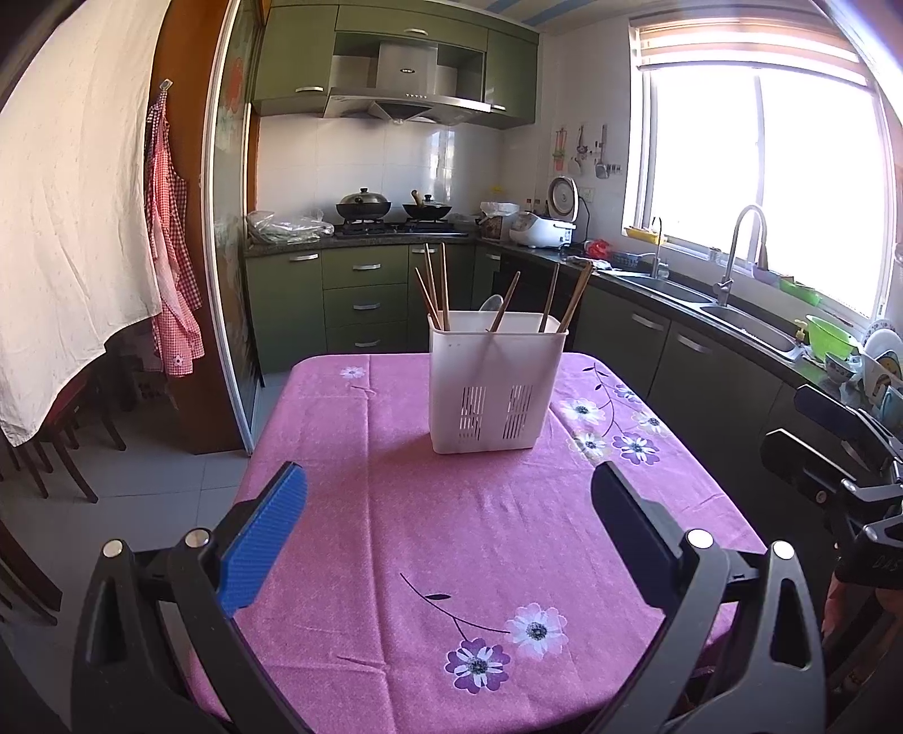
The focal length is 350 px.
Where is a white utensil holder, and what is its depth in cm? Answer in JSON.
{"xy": [490, 383], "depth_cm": 36.3}
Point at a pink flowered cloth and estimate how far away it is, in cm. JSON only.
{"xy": [434, 594], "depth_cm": 24.5}
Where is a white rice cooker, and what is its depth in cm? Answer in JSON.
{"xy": [531, 230], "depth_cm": 158.9}
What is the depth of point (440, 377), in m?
0.354
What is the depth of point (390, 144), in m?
1.933
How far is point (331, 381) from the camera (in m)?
0.540
